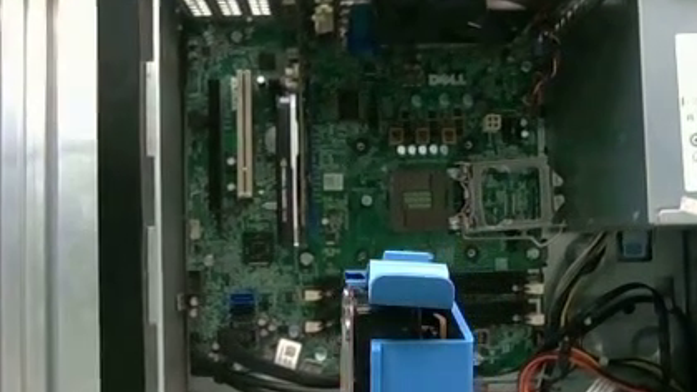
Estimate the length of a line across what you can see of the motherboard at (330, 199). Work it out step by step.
Physical size ≈ 24.5 cm
Edges: (190, 199), (556, 199)
Size in the image = 556 − 190 = 366 px
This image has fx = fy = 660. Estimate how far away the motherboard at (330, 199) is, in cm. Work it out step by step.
Depth = focal length × physical size / size in the image = 660 × 24.5 / 366 = 44.2 cm
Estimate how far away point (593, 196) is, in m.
0.384
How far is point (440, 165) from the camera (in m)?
0.455
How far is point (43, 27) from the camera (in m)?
0.468
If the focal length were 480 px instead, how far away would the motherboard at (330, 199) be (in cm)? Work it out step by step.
Depth = focal length × physical size / size in the image = 480 × 24.5 / 366 = 32.1 cm
